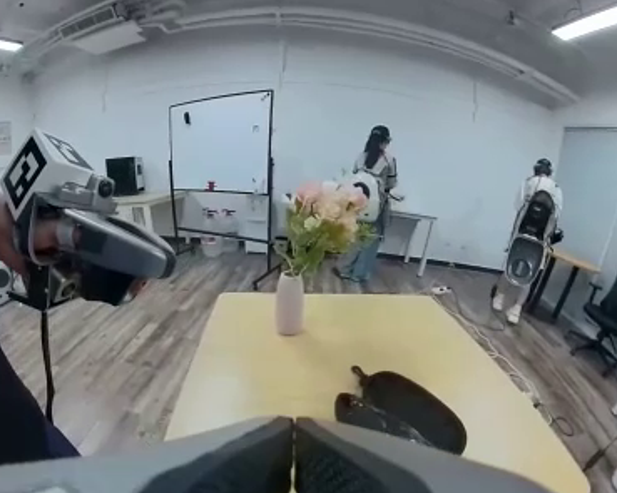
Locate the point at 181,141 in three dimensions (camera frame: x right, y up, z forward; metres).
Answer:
(-1.304, 1.145, 2.447)

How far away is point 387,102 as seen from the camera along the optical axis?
301.8cm

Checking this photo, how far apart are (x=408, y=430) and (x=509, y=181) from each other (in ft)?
13.720

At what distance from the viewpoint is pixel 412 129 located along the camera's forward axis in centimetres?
308.0

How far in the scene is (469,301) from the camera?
254.5 centimetres

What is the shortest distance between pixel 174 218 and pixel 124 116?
1926 mm

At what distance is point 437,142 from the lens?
310.4cm

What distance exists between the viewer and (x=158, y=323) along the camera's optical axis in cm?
164.1

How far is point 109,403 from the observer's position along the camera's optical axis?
0.915 metres

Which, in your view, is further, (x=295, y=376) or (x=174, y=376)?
(x=174, y=376)

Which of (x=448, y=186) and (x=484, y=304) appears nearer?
(x=484, y=304)

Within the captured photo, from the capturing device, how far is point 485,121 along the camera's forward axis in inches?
118.19

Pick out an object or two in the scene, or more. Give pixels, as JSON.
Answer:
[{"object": "glasses case", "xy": [405, 411]}]

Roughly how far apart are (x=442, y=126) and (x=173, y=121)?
3.201m

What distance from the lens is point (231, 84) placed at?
298.4 centimetres

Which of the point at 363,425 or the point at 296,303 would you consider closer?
the point at 363,425

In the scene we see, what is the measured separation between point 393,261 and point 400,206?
2.507 feet

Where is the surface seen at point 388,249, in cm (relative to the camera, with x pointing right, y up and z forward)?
(113.0, -3.0, 351.4)
